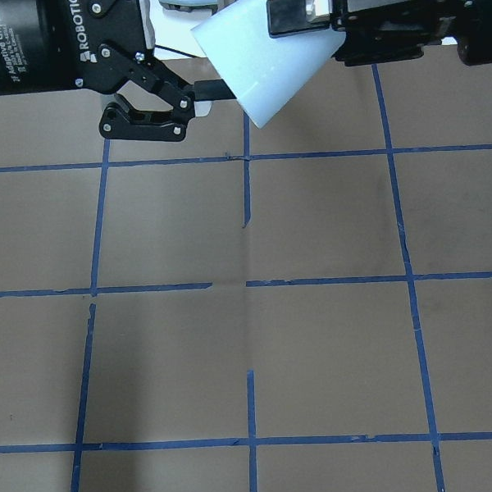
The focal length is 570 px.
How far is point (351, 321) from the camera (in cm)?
84.7
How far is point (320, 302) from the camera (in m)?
0.864
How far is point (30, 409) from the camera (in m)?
0.827
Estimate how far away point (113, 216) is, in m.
0.948
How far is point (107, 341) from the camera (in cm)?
86.0
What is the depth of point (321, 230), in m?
0.915
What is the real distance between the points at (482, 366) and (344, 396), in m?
0.200
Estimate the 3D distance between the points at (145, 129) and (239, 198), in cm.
56.1
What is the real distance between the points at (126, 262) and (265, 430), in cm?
34.1
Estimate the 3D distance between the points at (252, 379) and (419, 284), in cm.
29.2
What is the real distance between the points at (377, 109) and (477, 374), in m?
0.490
